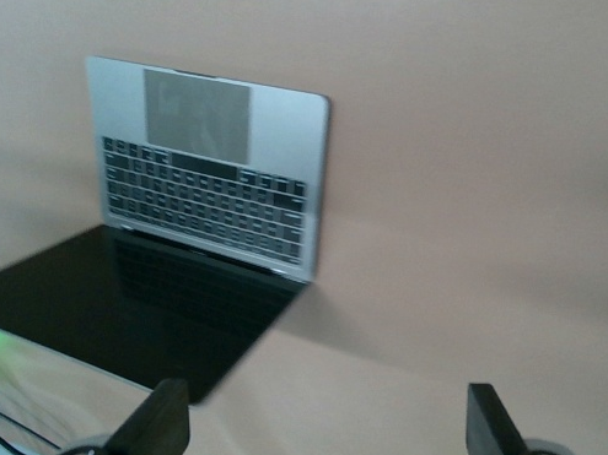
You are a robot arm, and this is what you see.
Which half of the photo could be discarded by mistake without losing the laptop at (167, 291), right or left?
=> right
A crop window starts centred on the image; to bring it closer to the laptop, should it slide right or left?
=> left
